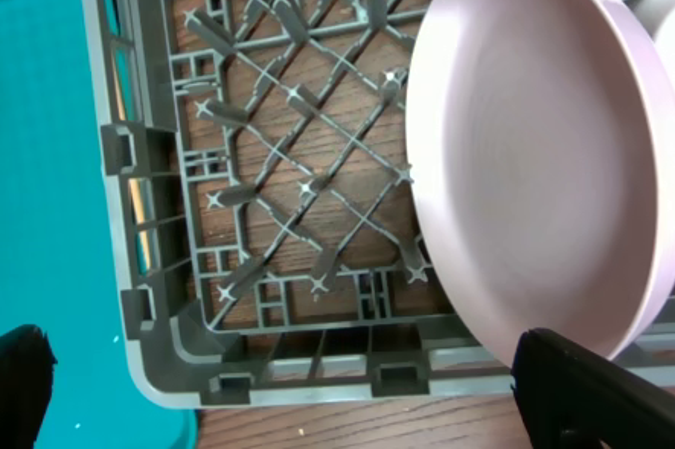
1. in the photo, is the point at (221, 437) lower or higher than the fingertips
Lower
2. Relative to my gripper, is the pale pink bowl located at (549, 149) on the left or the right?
Right
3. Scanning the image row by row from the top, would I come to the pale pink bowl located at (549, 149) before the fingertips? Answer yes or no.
Yes
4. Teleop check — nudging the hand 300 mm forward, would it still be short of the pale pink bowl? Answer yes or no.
No
